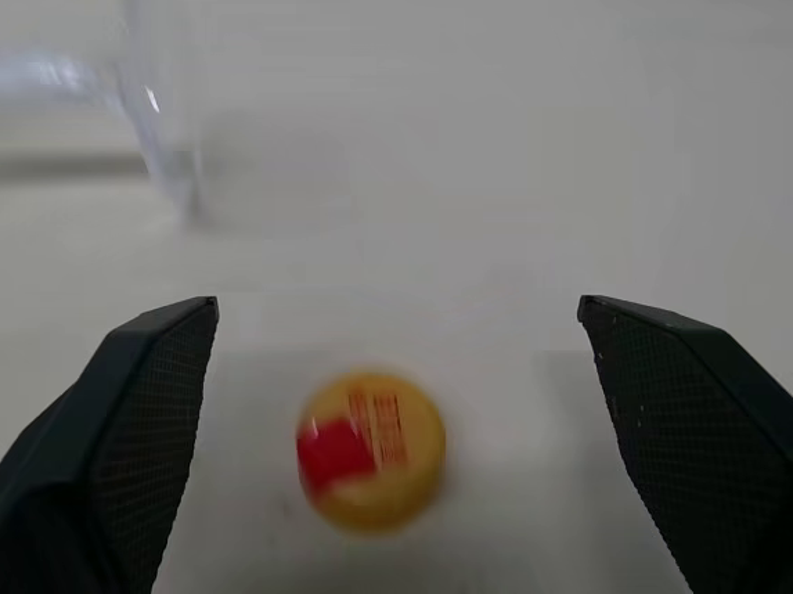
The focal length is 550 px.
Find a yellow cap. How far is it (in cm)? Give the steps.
Location: (368, 449)
Opposite edges: (371, 367), (371, 531)
Span in the image = 531 - 367 = 164 px
Physical span ≈ 3.1 cm
Depth = focal length · physical span / span in the image = 550 · 3.1 / 164 = 10.4 cm
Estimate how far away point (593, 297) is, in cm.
10.0
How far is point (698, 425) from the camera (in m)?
0.07
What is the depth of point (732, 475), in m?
0.06
